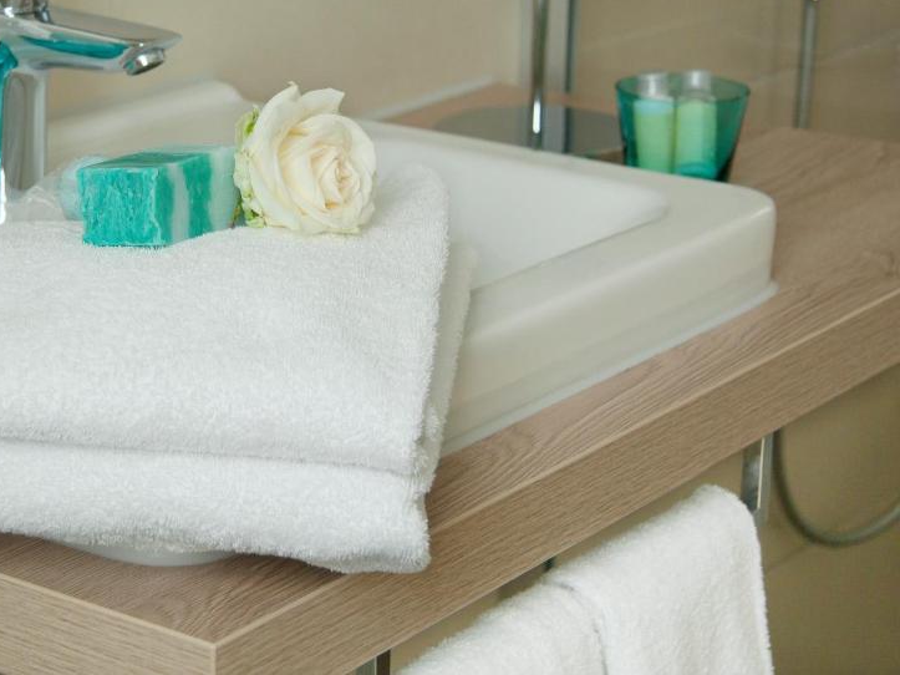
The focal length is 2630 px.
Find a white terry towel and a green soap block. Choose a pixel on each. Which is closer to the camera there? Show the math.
White terry towel: pixel (157, 488), depth ~ 117.0 cm
Green soap block: pixel (157, 196), depth ~ 130.8 cm
Depths: 117.0 < 130.8
Answer: white terry towel
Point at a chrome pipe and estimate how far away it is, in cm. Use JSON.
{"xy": [538, 26], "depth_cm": 194.3}
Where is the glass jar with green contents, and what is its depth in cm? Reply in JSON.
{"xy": [681, 121], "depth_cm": 174.7}
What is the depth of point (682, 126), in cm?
174.8
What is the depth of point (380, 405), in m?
1.167
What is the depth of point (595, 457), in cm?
133.6
